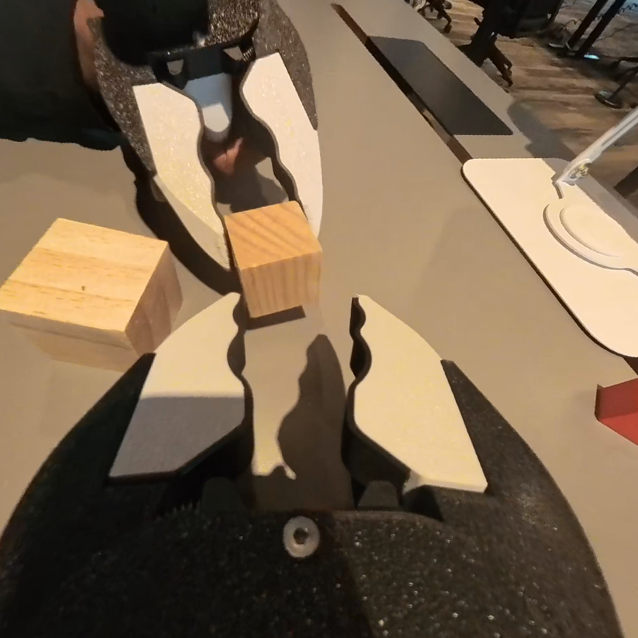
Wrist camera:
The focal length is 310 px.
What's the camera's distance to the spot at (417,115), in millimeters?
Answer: 373 mm
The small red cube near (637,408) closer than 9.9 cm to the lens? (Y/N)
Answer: N
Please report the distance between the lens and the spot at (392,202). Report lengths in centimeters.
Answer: 27.9 cm
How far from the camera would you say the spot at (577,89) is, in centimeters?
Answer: 303.9 cm
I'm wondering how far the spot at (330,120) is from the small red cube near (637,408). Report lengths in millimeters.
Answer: 336 mm
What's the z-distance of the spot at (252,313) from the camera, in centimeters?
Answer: 16.2 cm
